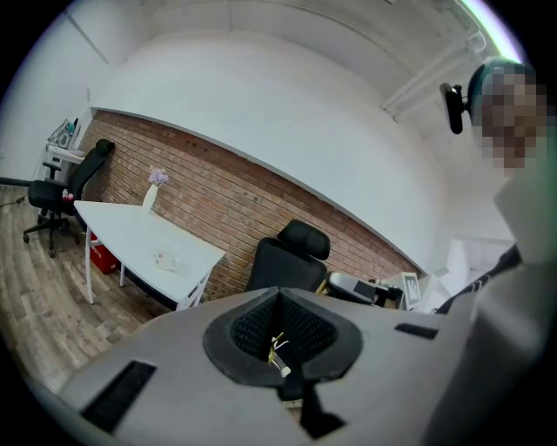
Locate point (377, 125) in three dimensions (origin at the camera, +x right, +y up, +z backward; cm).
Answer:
(100.2, 99.5, -96.1)

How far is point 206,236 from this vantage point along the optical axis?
3.013ft

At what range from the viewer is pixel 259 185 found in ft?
3.163

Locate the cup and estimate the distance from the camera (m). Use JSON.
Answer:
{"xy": [165, 258], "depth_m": 0.393}

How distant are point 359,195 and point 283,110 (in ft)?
2.956

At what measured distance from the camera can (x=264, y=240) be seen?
889 millimetres

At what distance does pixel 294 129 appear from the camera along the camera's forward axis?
33.17 inches

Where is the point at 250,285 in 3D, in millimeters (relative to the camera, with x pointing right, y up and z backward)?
(-194, -431, -846)

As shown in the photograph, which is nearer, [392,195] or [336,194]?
[336,194]

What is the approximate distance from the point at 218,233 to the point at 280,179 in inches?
24.94

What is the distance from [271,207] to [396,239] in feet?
4.165

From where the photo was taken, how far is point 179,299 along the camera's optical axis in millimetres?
323

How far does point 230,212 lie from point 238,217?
7.6 cm

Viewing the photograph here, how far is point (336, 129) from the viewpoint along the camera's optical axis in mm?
894

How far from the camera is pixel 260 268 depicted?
86.4cm

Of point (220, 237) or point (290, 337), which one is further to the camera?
point (220, 237)

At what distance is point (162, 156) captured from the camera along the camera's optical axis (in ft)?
2.716
